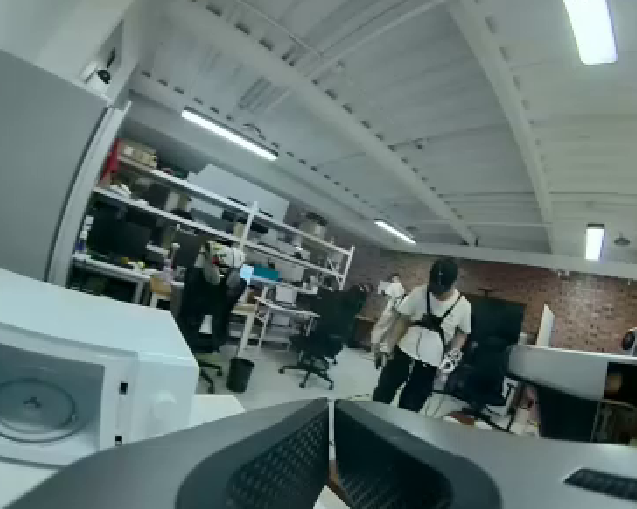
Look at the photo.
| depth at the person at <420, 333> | 1.87 m. |
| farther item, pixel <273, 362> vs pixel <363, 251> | Pixel <363, 251>. |
